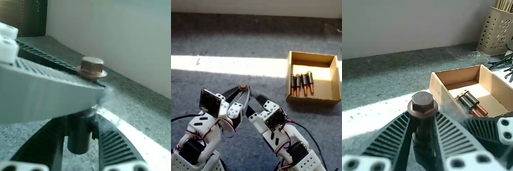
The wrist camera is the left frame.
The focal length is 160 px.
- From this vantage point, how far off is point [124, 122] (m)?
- ~0.329m.
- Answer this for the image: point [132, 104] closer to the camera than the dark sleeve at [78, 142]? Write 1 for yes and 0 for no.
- 0
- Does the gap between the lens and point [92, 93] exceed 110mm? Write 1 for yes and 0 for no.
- 0
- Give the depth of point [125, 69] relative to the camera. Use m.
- ~0.522m.
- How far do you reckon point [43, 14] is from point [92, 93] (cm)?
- ~73.0cm.
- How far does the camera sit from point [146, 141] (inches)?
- ~11.7in.
